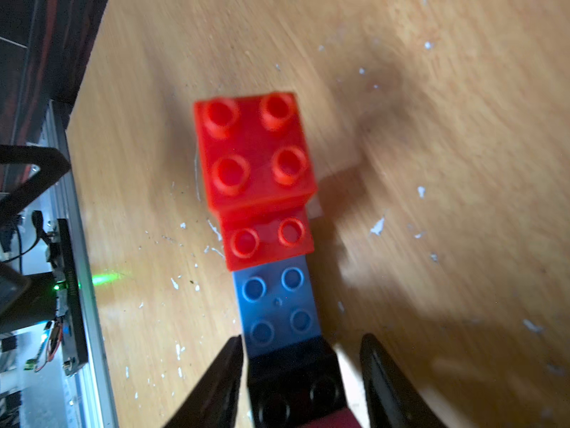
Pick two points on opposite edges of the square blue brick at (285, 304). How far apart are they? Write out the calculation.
Real span: about 2.8 cm
Edges: (240, 314), (313, 298)
Span in pixels = sqrt((313 - 240)^2 + (314 - 298)^2) = 75 px
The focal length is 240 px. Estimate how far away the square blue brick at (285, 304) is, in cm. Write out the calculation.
Distance = focal length * real span / span in pixels = 240 * 2.8 / 75 = 9.0 cm
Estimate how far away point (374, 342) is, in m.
0.087
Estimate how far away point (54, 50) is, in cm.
37.0
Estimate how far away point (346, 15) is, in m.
0.108
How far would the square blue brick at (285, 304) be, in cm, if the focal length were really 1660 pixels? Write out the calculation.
Distance = focal length * real span / span in pixels = 1660 * 2.8 / 75 = 62.0 cm
